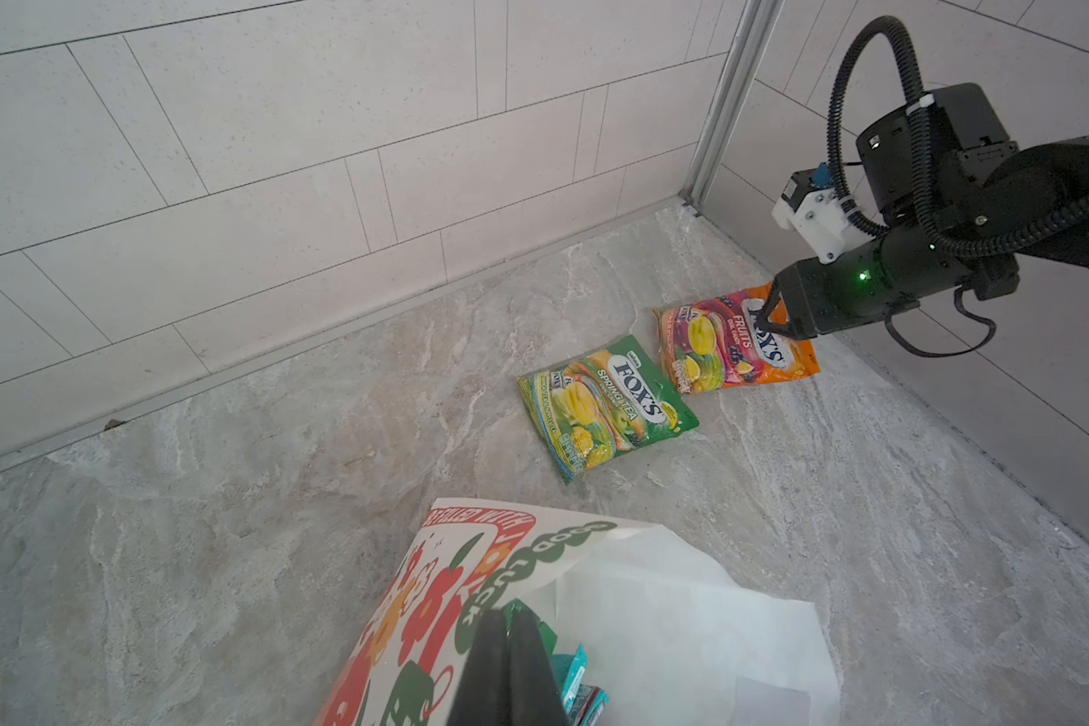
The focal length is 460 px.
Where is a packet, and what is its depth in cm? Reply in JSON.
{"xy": [606, 405], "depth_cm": 50.4}
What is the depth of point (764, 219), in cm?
71.5
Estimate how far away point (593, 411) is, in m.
0.498
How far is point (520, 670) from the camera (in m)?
0.074
